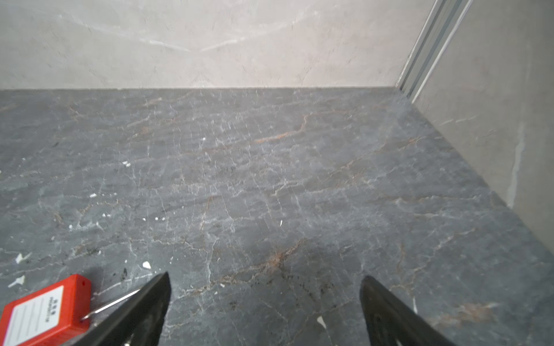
how far is it the red plastic padlock located at (x=45, y=311) to the spot at (x=404, y=201)
(A) 16.0 cm
(B) 7.5 cm
(C) 34.4 cm
-> (C) 34.4 cm
From where this photo was taken, how far away is the spot at (x=404, y=201)?
(A) 46.9 cm
(B) 22.9 cm
-> (B) 22.9 cm
Please identify which of the spot at (x=258, y=174) and the red plastic padlock located at (x=45, y=311) is nearest the camera.
(A) the red plastic padlock located at (x=45, y=311)
(B) the spot at (x=258, y=174)
-> (A) the red plastic padlock located at (x=45, y=311)
Looking at this photo, would you say the spot at (x=181, y=318) is nearer to the camera than the spot at (x=377, y=206)?
(A) Yes
(B) No
-> (A) Yes
Calculate the distance from the spot at (x=377, y=206) to the spot at (x=368, y=250).
(A) 5.4 cm
(B) 3.7 cm
-> (A) 5.4 cm
I'm wondering how far the spot at (x=312, y=214) is from the spot at (x=335, y=191).
(A) 8.5 cm
(B) 16.3 cm
(C) 31.1 cm
(D) 4.5 cm
-> (D) 4.5 cm
Please compare the spot at (x=335, y=191) and the spot at (x=368, y=250) and say which is nearer to the camera.
(A) the spot at (x=335, y=191)
(B) the spot at (x=368, y=250)
-> (B) the spot at (x=368, y=250)
How far from the camera would you say the spot at (x=312, y=214) is?
(A) 37.3 cm
(B) 21.9 cm
(C) 12.9 cm
(D) 7.6 cm
-> (B) 21.9 cm
